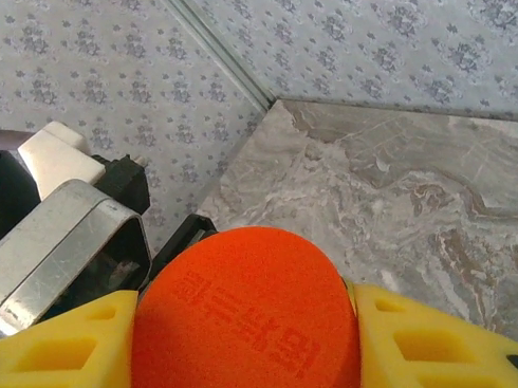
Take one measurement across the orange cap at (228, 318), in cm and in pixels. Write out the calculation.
True size: about 4.3 cm
Endpoints: (135, 318), (355, 318)
Size in the image = 355 - 135 = 220 px
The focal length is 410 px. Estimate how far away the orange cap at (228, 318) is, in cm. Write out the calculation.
Depth = focal length * true size / size in the image = 410 * 4.3 / 220 = 8.0 cm
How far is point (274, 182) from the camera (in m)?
0.742
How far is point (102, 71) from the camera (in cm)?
75.9
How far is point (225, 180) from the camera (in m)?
0.844
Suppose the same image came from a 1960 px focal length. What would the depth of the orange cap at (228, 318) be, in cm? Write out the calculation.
Depth = focal length * true size / size in the image = 1960 * 4.3 / 220 = 38.3 cm
